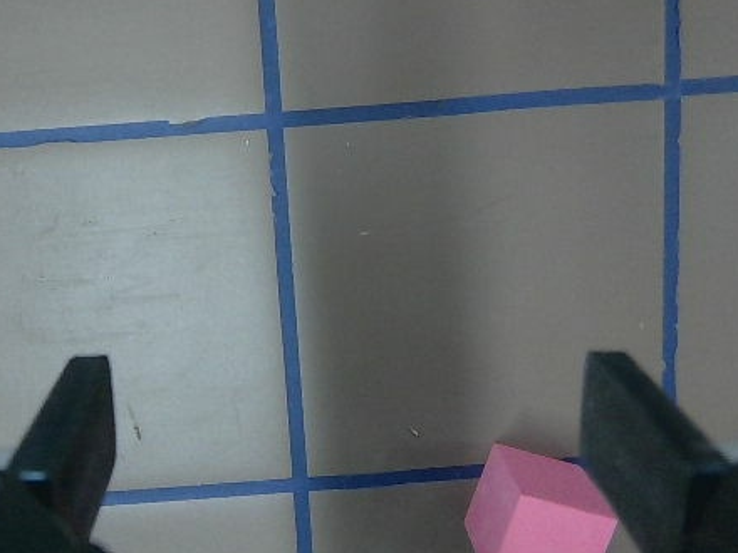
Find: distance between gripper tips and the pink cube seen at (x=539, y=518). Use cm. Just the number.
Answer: 35.1
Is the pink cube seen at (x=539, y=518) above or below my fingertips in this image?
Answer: below
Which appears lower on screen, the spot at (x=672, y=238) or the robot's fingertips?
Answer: the robot's fingertips
